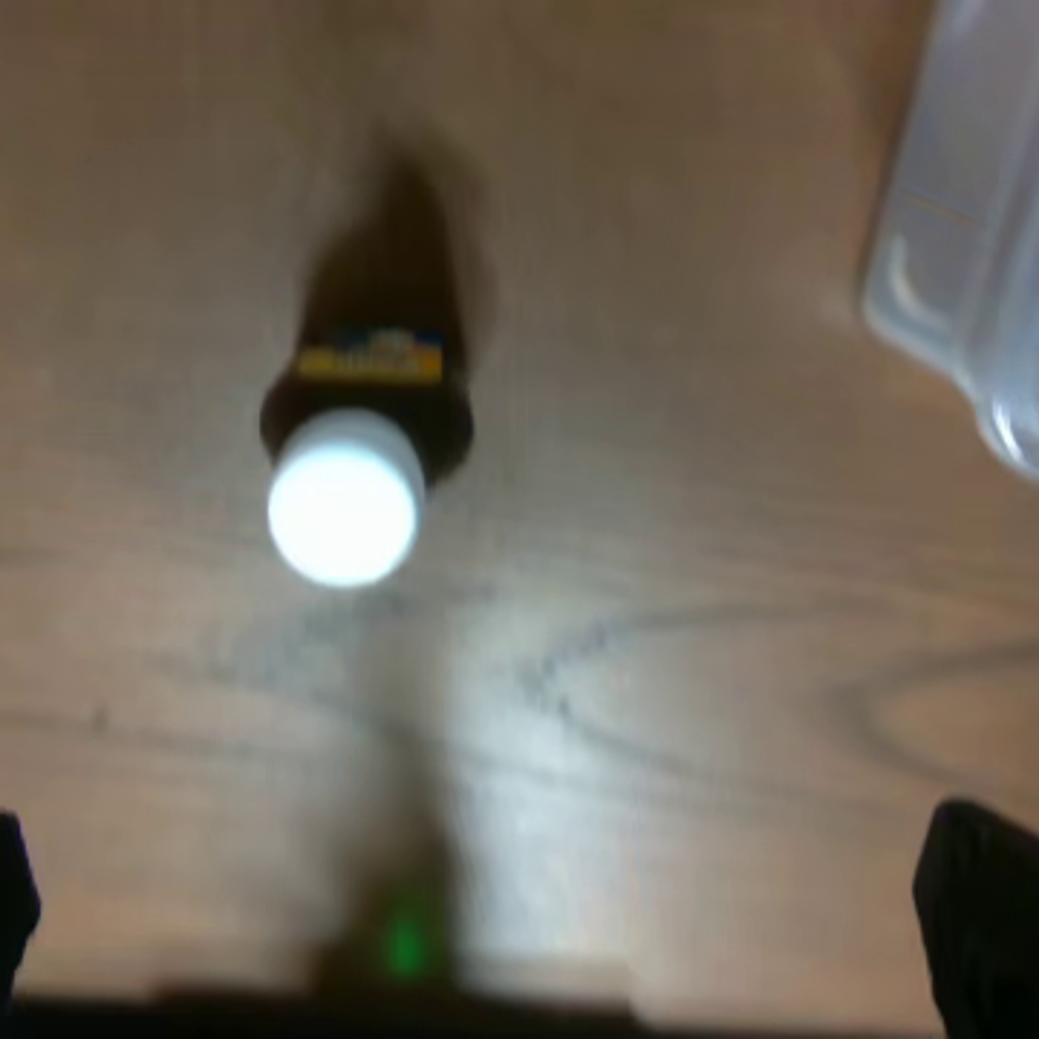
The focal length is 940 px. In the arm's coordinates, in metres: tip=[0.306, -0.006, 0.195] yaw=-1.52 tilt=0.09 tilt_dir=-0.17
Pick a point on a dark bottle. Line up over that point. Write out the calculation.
Dark bottle: pixel (365, 419)
Spot straight below the gripper: (437, 517)
Error right in the image ≈ -0.015 m
Error up in the image ≈ 0.018 m
Image right, in the arm's axes = (cos(yaw), sin(yaw)) = (cos(-1.52), sin(-1.52)) = (0.051, -0.999)
Image up, in the arm's axes = (-sin(yaw), cos(yaw)) = (0.999, 0.051)
Move = error right × image right + error up × image up = -0.015 × (0.051, -0.999) + 0.018 × (0.999, 0.051) = (0.017, 0.016) m
Goal = tip + move = (0.306, -0.006) + (0.017, 0.016) = (0.323, 0.010) m
Length of the move = √(0.017² + 0.016²) = 0.023 m
Lined up already (within 0.02 m)? 0.023 ≥ 0.02, so no
